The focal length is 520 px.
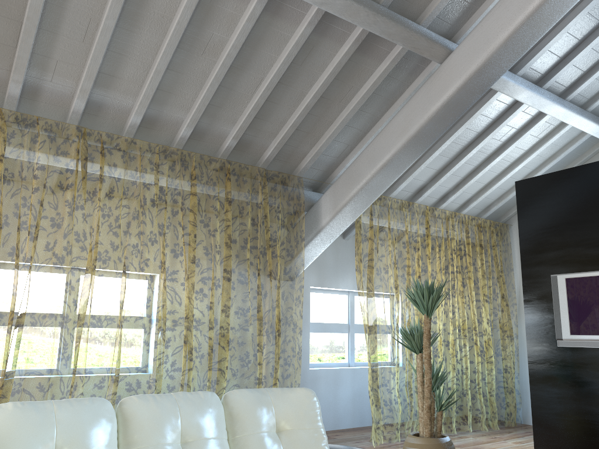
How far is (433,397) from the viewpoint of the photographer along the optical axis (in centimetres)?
433

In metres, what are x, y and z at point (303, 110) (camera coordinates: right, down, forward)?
(0.03, -0.98, 4.46)

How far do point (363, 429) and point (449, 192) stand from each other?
297cm

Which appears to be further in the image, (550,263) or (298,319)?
(298,319)

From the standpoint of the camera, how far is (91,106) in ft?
13.0

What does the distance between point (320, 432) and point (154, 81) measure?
2.75m

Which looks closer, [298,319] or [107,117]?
[107,117]

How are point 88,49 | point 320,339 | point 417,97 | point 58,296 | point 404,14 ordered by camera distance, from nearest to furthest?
1. point 88,49
2. point 404,14
3. point 417,97
4. point 320,339
5. point 58,296

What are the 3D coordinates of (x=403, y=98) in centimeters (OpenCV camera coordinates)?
(94, -114, 468)

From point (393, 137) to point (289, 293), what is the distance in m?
6.61

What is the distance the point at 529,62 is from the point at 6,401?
40.1 ft

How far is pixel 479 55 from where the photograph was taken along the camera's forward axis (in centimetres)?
381

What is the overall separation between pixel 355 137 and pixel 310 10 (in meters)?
1.53

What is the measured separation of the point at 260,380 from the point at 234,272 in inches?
157

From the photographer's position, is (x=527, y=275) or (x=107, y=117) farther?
(x=527, y=275)

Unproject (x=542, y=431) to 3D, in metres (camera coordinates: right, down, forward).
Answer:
(2.19, 1.87, 4.67)

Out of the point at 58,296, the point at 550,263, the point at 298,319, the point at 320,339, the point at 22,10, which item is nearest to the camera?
the point at 22,10

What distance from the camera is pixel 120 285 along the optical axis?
9.35 metres

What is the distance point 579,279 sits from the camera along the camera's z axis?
14.9 ft

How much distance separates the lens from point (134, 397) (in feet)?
6.96

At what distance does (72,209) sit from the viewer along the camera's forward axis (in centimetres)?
919

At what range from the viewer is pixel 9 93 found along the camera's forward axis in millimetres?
3631

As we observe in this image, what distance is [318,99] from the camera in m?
4.49
